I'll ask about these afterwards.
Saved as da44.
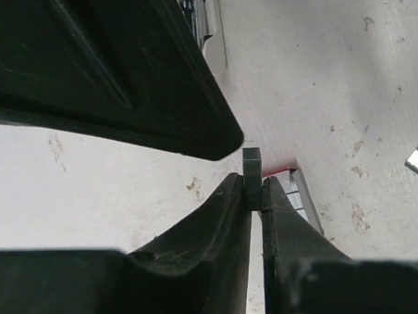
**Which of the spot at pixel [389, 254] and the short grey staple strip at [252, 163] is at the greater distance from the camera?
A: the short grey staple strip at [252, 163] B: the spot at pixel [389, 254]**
B

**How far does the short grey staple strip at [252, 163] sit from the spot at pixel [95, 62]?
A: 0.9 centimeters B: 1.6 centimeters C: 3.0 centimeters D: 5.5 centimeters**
D

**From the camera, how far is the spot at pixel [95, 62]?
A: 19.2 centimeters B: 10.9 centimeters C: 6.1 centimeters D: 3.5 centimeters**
B

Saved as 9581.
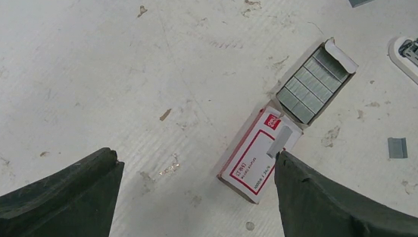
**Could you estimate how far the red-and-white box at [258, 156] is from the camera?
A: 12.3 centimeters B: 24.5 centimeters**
B

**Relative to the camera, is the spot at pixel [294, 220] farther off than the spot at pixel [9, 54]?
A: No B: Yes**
A

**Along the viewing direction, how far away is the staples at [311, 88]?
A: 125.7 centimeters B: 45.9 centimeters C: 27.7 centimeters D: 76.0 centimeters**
C

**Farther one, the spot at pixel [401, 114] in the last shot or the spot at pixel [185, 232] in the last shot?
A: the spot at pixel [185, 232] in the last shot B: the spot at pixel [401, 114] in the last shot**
B

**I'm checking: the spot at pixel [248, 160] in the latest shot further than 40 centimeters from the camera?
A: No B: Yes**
A

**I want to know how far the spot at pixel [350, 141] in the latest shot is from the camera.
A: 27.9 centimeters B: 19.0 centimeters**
A

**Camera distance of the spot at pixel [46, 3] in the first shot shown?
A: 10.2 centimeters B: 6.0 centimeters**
A

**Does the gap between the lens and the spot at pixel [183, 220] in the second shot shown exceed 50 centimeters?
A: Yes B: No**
B

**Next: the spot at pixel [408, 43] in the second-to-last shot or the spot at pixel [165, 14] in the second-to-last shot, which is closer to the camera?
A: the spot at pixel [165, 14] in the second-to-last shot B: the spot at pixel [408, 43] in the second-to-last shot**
A

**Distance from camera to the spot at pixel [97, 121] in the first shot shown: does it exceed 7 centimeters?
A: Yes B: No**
A

